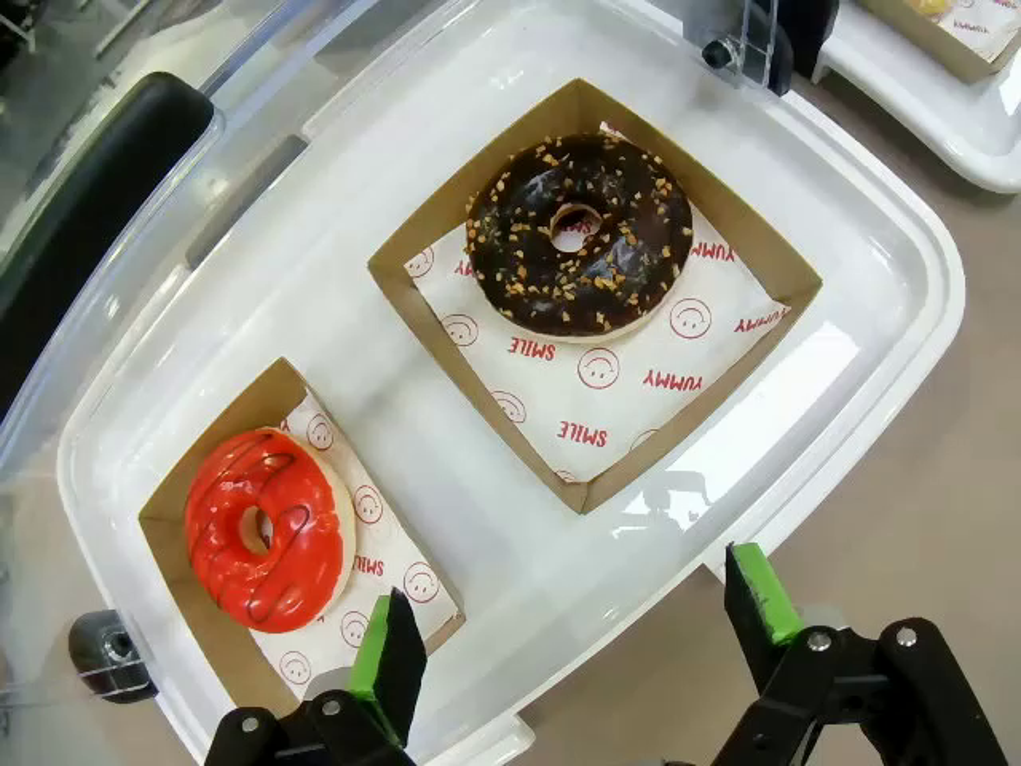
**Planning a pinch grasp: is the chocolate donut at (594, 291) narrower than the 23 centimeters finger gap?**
Yes

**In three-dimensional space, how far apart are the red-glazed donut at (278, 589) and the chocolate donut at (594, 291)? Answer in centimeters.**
18.7 centimeters

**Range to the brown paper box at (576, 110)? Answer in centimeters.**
24.3 centimeters

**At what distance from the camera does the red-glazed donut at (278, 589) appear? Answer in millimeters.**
235 millimeters

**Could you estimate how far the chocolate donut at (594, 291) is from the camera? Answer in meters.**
0.215 meters

